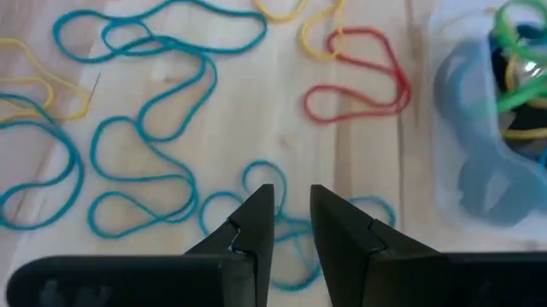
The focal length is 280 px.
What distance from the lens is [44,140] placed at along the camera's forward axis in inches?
6.81

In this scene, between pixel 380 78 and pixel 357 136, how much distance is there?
0.051 meters

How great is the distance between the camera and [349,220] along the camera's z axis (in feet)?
0.251

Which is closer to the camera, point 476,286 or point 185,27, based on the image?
point 476,286

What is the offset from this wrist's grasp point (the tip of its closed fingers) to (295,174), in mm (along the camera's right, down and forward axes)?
(4, -5, 68)

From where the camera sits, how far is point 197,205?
6.59 inches

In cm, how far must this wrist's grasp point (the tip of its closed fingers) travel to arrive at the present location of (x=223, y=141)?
8.7

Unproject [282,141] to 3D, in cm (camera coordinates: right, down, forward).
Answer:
(0.7, -0.7, 18.4)

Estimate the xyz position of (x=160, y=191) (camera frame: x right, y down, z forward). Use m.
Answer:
(-0.068, 0.024, 0.169)

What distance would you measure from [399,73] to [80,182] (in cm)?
22.7

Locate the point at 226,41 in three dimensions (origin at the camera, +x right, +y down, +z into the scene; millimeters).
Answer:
(-33, -82, 204)

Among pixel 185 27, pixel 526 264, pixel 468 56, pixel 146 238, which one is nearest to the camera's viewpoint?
pixel 526 264

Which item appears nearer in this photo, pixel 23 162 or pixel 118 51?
pixel 23 162

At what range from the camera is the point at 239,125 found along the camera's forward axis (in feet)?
0.607

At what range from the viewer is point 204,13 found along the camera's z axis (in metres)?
0.210

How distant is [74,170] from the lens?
16.9 centimetres

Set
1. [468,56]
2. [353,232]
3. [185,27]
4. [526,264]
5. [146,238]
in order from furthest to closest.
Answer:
[185,27] > [468,56] > [146,238] > [353,232] > [526,264]

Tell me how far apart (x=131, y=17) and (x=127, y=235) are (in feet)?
0.513

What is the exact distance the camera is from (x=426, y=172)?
0.603 feet

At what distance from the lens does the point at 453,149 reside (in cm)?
18.7

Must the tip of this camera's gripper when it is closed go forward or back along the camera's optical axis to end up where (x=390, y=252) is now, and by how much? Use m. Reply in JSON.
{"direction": "back", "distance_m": 0.049}

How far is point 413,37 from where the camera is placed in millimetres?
217

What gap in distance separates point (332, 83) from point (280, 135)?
0.180ft

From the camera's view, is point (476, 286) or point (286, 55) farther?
point (286, 55)

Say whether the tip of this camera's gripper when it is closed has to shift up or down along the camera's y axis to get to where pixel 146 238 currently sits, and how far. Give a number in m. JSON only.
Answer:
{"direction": "down", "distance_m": 0.031}

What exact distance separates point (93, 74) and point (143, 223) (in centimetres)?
10.9

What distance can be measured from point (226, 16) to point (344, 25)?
0.091 metres
